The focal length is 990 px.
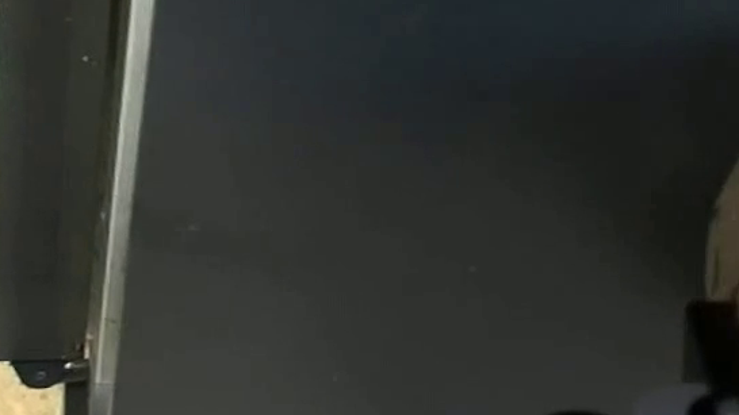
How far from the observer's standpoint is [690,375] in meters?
0.15

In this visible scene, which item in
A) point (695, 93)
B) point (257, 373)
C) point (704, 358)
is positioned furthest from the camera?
point (257, 373)

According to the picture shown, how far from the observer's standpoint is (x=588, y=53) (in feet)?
0.52

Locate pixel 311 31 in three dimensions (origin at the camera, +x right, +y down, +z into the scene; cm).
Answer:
(-0.8, -2.6, 15.2)

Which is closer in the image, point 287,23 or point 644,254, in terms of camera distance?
point 287,23

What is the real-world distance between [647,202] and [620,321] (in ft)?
0.09

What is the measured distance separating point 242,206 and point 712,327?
0.08 meters

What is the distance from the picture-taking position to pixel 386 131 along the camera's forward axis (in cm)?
16.2

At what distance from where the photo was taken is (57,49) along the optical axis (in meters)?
0.34

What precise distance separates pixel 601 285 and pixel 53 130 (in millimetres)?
228

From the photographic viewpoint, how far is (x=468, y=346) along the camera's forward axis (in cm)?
19.0

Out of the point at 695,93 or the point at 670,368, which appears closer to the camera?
the point at 695,93

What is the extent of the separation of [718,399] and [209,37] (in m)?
0.09

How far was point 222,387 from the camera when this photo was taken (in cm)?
18.8

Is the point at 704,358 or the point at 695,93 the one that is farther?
the point at 695,93

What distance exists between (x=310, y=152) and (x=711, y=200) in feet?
0.24

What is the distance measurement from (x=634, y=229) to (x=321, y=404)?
0.07m

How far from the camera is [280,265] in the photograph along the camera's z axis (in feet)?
0.57

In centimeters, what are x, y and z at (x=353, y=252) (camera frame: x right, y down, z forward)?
(-0.2, 0.8, 17.5)

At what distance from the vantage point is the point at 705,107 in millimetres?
166

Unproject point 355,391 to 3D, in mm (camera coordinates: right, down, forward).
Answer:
(-2, 35, 193)

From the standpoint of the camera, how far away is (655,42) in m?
0.16

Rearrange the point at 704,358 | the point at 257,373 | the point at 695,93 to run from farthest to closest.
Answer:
the point at 257,373 > the point at 695,93 > the point at 704,358
